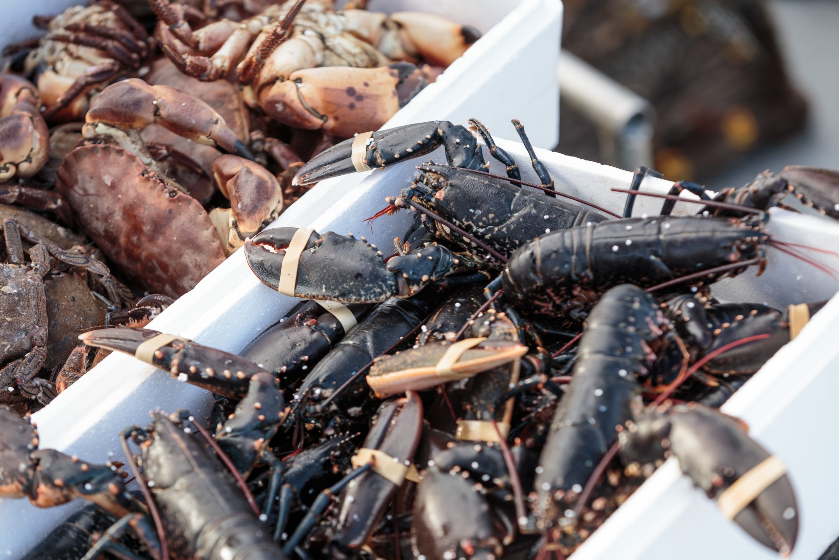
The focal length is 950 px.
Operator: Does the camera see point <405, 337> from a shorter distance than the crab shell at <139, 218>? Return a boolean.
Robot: true
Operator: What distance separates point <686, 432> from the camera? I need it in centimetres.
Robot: 46.1
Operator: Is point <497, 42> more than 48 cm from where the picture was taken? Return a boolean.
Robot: true
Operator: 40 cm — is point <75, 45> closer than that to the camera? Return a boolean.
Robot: false
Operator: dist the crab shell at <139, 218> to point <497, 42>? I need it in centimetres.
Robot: 31.3
